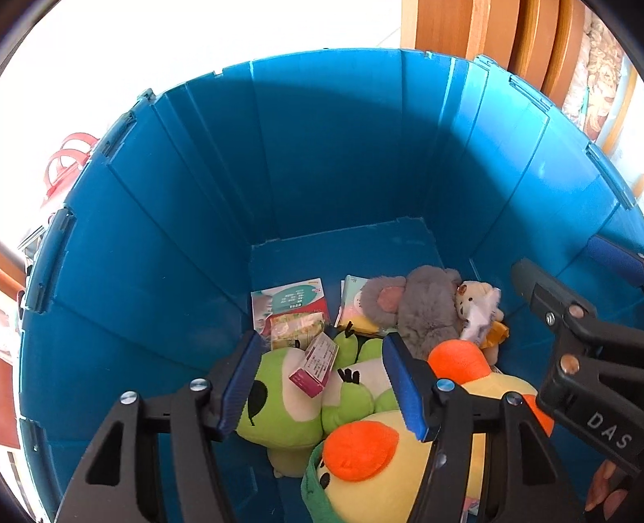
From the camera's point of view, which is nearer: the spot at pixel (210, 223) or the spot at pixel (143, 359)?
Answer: spot at pixel (143, 359)
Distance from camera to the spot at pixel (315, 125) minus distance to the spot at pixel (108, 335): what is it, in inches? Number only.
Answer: 6.1
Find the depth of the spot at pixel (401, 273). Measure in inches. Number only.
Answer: 15.0
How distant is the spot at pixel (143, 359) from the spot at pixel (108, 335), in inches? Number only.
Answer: 1.5
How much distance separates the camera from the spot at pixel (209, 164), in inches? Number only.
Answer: 10.9
